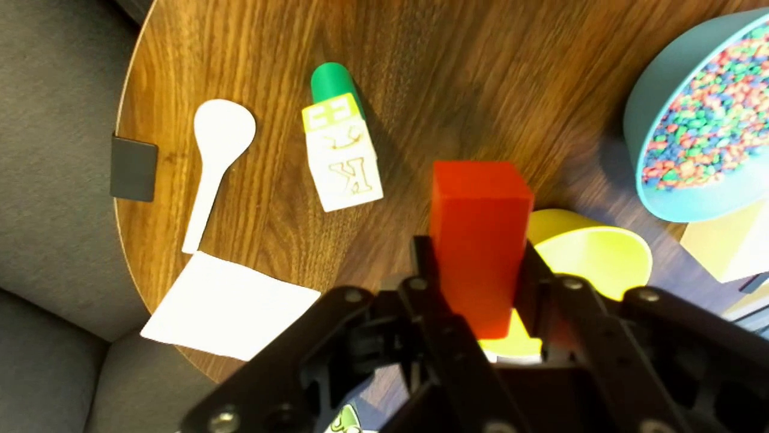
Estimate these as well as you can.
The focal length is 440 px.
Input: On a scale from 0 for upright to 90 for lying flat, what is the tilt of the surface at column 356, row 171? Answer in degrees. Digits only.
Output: 74
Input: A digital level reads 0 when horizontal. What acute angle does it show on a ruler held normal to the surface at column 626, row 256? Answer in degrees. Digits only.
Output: 29
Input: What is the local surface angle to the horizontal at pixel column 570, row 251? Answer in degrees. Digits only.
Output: 20
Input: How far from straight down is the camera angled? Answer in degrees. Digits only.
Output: 41
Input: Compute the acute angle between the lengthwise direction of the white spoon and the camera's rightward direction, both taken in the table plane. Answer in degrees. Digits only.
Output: 71
